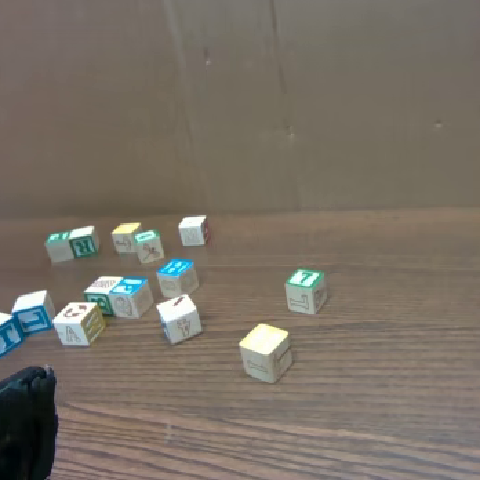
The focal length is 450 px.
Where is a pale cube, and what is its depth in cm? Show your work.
Pixel: (266, 356)
Endpoints: (241, 340), (290, 364)
Size in pixels = sqrt((290 - 241)**2 + (364 - 340)**2) = 55 px
Actual size ~ 4.3 cm
Distance = focal length * actual size / size in pixels = 450 * 4.3 / 55 = 35.2 cm
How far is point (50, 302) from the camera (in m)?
0.464
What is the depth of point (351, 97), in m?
0.569
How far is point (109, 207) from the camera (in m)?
0.750
